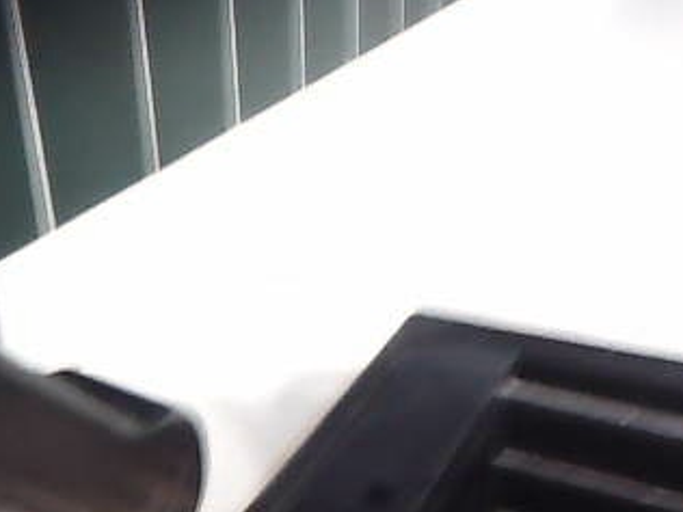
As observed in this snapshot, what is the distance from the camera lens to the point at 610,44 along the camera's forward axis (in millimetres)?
907

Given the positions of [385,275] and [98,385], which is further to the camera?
[385,275]

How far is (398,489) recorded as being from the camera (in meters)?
0.315

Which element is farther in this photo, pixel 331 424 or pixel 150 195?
pixel 150 195

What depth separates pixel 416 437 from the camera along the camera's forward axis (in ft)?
1.124

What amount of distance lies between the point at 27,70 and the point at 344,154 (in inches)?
11.51

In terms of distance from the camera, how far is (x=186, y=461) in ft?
0.695

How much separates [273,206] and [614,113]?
30.3 cm

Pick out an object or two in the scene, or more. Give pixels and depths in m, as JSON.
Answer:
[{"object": "lever", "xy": [18, 467], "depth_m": 0.158}]

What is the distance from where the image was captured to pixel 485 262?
19.59 inches

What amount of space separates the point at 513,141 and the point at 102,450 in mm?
533

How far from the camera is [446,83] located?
775 millimetres

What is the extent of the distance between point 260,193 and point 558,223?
0.527 feet

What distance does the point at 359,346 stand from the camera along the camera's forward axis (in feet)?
1.365

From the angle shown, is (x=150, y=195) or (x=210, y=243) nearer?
(x=150, y=195)

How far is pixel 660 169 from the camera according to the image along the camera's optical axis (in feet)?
2.030

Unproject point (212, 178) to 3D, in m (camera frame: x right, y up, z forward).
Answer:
(-0.062, 0.038, 0.477)

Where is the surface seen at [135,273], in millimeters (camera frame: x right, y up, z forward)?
(-90, -7, 425)
